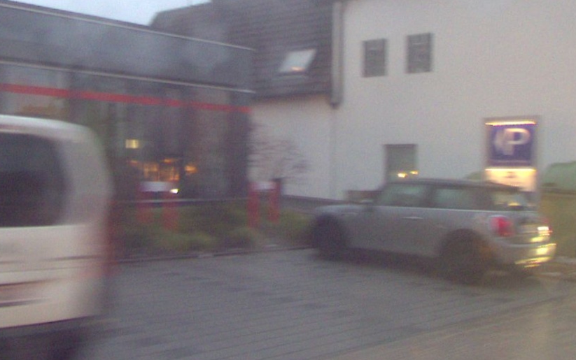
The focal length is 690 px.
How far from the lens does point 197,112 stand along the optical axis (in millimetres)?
13020

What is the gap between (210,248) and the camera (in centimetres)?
1168

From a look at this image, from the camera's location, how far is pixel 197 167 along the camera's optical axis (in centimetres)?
1294

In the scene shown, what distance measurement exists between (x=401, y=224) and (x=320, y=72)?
10480 mm

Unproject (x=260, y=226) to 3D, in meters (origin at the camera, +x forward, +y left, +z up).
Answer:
(13.56, 0.55, -0.87)

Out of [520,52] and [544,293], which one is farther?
[520,52]

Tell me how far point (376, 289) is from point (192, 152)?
5.64 metres

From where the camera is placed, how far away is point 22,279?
13.7 ft

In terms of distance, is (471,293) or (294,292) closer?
(294,292)

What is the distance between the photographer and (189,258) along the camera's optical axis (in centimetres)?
1074

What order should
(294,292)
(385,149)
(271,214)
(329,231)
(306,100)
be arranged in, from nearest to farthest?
(294,292)
(329,231)
(271,214)
(385,149)
(306,100)

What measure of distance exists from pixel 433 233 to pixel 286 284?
2673 mm

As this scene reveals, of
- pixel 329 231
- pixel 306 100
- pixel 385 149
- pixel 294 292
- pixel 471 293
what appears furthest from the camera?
pixel 306 100

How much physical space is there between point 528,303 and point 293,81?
13.1 m

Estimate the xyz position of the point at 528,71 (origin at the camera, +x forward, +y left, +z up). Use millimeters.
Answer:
(17300, -5511, 2437)

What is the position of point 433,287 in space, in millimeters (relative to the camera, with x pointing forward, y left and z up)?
(9457, -1865, -1362)

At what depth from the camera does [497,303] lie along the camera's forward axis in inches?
336

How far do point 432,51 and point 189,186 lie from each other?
7531 millimetres

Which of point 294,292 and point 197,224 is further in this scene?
point 197,224

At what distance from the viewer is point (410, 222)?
10.8 metres

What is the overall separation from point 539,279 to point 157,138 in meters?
6.59

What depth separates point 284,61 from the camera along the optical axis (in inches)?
857

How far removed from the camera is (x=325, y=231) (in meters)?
11.9
